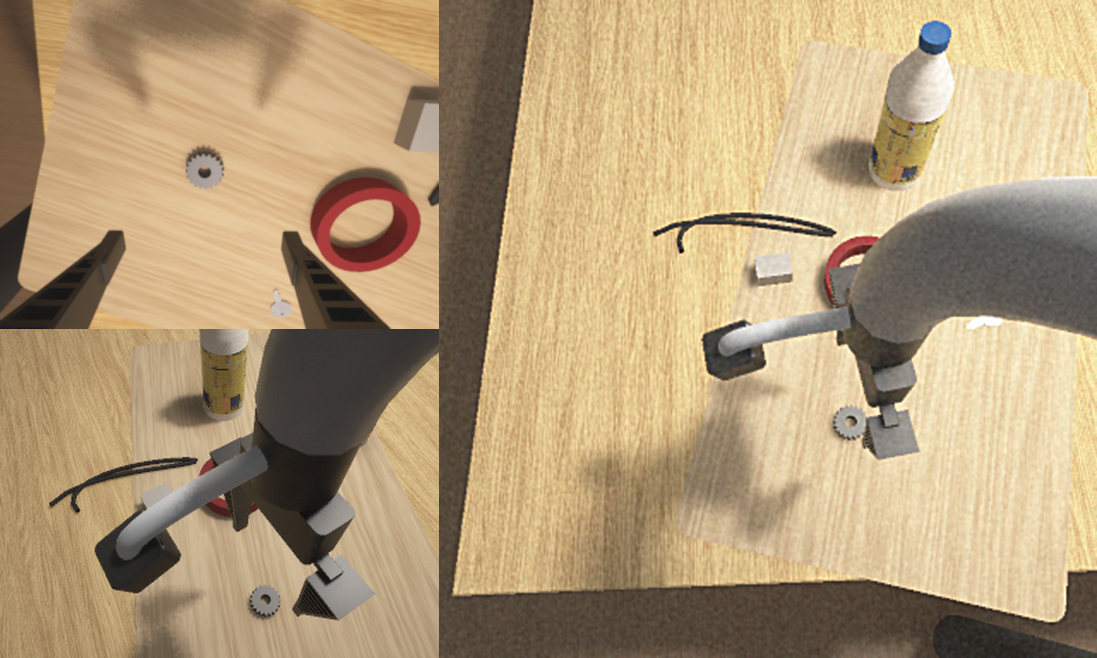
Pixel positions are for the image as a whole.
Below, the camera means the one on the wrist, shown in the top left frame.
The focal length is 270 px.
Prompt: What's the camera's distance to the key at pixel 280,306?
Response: 33.5 cm.

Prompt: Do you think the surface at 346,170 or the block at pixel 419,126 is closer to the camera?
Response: the block at pixel 419,126

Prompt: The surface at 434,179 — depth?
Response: Close to 27.2 cm.

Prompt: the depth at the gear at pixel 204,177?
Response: Around 26.2 cm.

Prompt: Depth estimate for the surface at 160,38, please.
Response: Depth: 22.5 cm.

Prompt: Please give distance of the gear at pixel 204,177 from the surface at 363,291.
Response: About 24.8 cm apart.

